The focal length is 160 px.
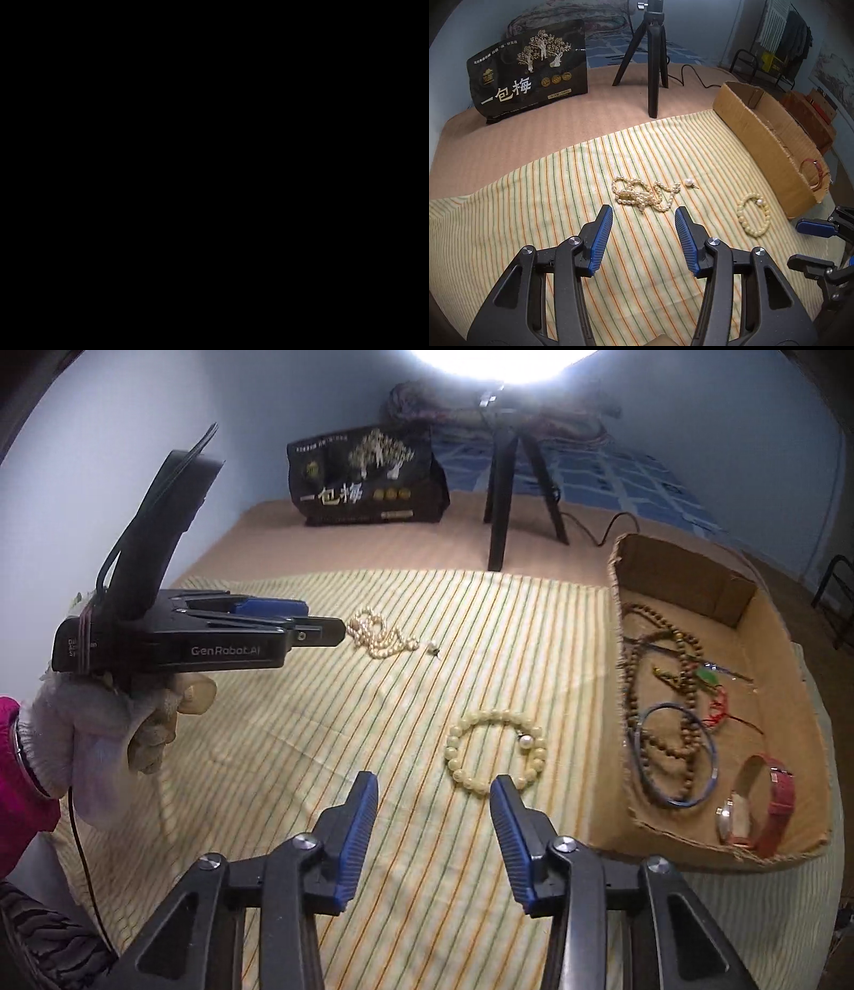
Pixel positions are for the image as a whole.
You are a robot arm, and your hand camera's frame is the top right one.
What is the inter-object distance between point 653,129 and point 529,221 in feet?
0.657

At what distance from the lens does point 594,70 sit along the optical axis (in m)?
0.347

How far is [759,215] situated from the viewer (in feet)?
0.548

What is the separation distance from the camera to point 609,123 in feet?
0.770

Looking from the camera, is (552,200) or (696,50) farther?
(696,50)

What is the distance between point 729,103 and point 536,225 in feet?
1.054

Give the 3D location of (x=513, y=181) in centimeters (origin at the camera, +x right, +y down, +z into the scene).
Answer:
(-15.7, 1.6, 15.5)

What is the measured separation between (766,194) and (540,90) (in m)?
0.402

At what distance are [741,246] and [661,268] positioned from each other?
9.5 centimetres

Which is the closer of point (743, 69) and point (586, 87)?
point (586, 87)

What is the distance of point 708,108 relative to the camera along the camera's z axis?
0.298 m

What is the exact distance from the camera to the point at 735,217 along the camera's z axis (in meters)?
0.164

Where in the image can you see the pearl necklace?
(642, 194)

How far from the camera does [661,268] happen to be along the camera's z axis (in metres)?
0.129

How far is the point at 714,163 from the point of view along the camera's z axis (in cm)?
20.7

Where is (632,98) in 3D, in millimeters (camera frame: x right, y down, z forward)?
(-16, -129, 285)

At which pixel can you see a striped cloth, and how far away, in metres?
(540, 202), 0.150 metres

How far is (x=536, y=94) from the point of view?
8.97 inches

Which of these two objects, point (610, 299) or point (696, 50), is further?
point (696, 50)
